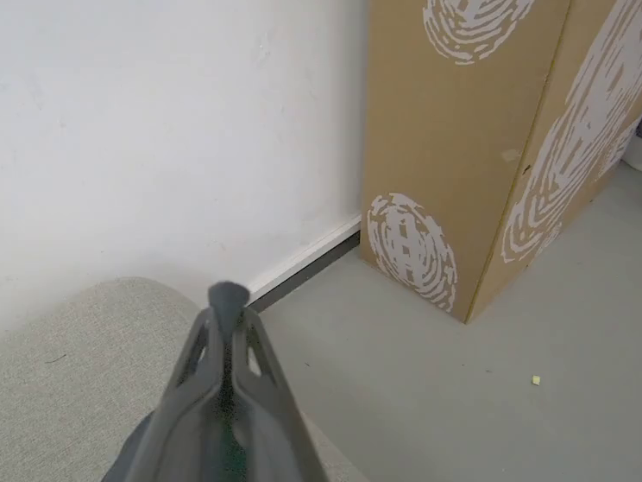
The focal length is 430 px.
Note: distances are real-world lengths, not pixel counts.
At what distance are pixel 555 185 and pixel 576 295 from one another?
0.222 metres

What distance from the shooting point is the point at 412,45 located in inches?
23.20

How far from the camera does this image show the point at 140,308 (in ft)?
1.370

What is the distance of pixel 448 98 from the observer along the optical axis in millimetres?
594

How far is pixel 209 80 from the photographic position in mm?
530

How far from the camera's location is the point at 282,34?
1.889 feet

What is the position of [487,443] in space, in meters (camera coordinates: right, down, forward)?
(0.235, 0.291, 0.652)

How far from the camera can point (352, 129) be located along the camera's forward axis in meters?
0.770

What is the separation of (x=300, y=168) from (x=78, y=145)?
365mm

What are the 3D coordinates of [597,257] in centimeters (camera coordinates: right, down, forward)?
(51.0, 3.4, 91.6)

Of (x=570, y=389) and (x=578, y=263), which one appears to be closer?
(x=570, y=389)

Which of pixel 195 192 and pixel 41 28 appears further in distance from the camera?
pixel 195 192

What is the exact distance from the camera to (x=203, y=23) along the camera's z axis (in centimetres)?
49.0

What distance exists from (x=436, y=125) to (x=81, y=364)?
0.537 metres

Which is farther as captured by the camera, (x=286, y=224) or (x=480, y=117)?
(x=286, y=224)

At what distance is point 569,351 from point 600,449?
159mm

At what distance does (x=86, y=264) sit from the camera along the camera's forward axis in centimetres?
52.3

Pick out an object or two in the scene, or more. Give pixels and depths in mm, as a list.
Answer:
- brown cardboard box (456, 129): 617 mm
